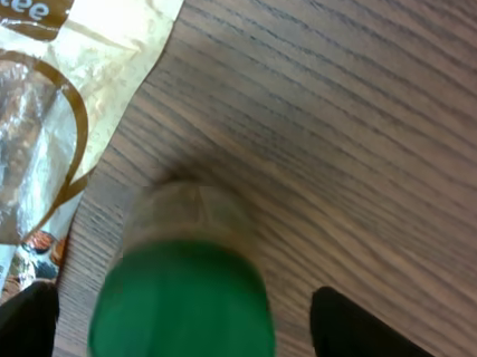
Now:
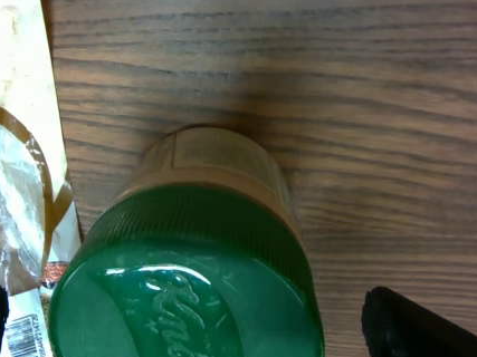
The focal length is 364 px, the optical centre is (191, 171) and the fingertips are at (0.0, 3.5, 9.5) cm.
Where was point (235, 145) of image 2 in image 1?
[237, 216]
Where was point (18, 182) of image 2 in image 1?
[54, 157]
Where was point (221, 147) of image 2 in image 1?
[232, 215]
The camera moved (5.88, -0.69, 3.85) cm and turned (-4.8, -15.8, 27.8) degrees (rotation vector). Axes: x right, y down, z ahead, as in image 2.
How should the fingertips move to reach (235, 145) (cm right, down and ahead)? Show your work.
Same point in image 1: (237, 216)
Lens distortion: small
Corrected for the turn = (237, 216) rotated by (4.8, 15.8, -27.8) degrees = (351, 135)
Shift in x = 351 - 235 = 116 px
Pixels from centre = 351 - 191 = 160 px
Depth = (focal length * move right - pixels from centre * move ahead) / shift = (364 * 5.88 - 160 * 3.85) / 116 = (2140.32 - 616) / 116 = 1524.32 / 116 = 13.1 cm
Right of the camera = (x - centre x) * depth / focal length = (235 - 191) * 13.1 / 364 = 1.6 cm
Down from the camera = (y - centre y) * depth / focal length = (145 - 171) * 13.1 / 364 = -0.9 cm
Offset = (right, down, depth) - fingertips = (1.6, -0.9, 13.1) - (0.0, 3.5, 9.5) = (1.6, -4.4, 3.6) cm
Is that point where the fingertips would close? no
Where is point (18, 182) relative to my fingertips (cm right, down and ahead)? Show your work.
Same point in image 1: (54, 157)
Lens distortion: small
Corrected for the turn = (54, 157) rotated by (4.8, 15.8, -27.8) degrees = (158, 168)
Shift in x = 158 - 18 = 140 px
Pixels from centre = 158 - 191 = -33 px
Depth = (focal length * move right - pixels from centre * move ahead) / shift = (364 * 5.88 - (-33) * 3.85) / 140 = (2140.32 - (-127.05)) / 140 = 2267.37 / 140 = 16.2 cm
Right of the camera = (x - centre x) * depth / focal length = (18 - 191) * 16.2 / 364 = -7.7 cm
Down from the camera = (y - centre y) * depth / focal length = (182 - 171) * 16.2 / 364 = 0.5 cm
Offset = (right, down, depth) - fingertips = (-7.7, 0.5, 16.2) - (0.0, 3.5, 9.5) = (-7.7, -3.0, 6.7) cm
Is that point where the fingertips would close? no
